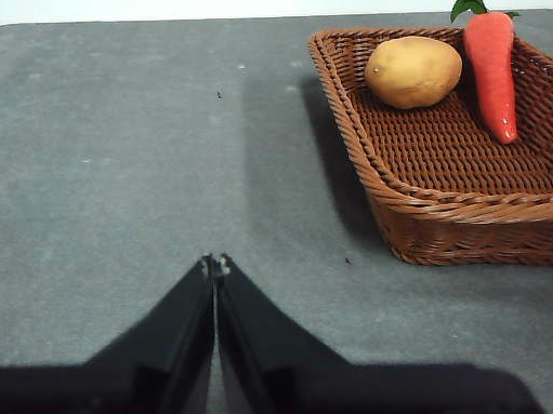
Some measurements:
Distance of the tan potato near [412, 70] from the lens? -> 0.404 m.
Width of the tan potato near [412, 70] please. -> About 0.080 m.
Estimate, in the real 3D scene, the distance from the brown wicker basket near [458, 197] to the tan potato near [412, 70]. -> The distance is about 0.191 m.
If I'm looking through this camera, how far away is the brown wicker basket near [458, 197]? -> Maybe 0.244 m.
